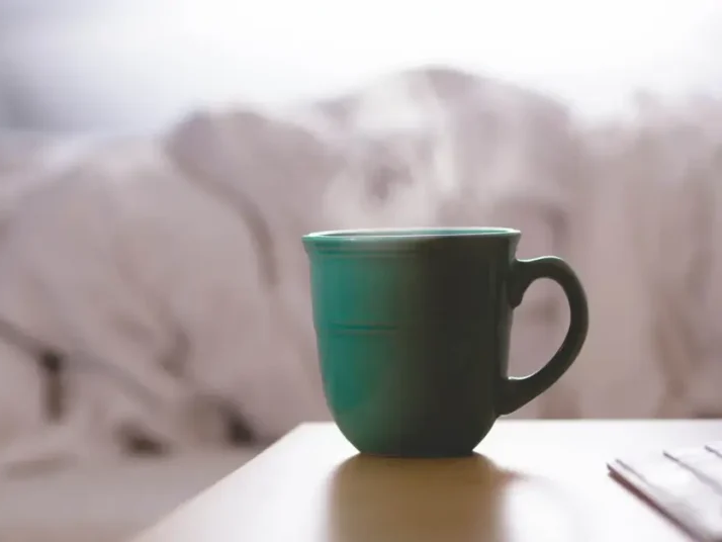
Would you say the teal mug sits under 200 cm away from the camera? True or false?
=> True
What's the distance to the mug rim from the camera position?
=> 72.6 cm
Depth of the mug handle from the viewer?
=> 71.7 cm
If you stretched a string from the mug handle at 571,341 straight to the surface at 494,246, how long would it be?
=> 6.1 cm
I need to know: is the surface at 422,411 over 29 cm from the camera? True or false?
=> True
